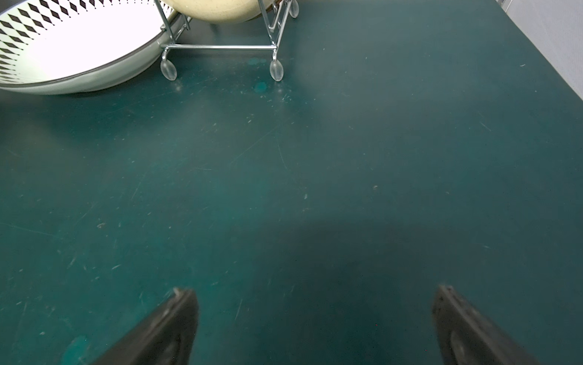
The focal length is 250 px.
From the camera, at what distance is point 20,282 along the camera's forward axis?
0.603ft

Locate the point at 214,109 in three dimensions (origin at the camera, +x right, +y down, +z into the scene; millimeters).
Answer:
(-76, -69, 252)

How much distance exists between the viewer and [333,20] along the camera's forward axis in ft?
1.06

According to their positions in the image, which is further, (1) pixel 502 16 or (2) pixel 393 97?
(1) pixel 502 16

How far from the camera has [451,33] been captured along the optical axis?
0.29 m

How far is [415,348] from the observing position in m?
0.14

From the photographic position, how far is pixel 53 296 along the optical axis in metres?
0.18

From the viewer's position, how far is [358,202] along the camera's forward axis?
0.18 meters

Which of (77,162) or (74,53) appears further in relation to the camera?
(74,53)

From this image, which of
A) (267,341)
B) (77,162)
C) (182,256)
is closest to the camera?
(267,341)

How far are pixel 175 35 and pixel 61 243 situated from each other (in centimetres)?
20.5

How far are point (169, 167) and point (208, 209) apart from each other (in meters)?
0.06

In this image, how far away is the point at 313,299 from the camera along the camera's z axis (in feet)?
0.52

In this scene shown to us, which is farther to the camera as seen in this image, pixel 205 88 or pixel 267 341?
pixel 205 88

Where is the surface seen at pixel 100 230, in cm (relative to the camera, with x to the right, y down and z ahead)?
(-13.8, 3.1, 19.7)

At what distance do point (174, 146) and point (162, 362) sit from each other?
0.18m

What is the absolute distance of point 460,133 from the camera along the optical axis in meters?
0.21

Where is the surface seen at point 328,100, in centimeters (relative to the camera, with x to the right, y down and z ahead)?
(3.8, -7.7, 24.4)

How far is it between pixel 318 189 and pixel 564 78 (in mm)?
303

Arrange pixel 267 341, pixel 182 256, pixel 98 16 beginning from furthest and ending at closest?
pixel 98 16 > pixel 182 256 > pixel 267 341

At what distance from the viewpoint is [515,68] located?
0.808ft

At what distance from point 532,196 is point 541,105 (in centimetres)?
11.0

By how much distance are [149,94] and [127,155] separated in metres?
0.08
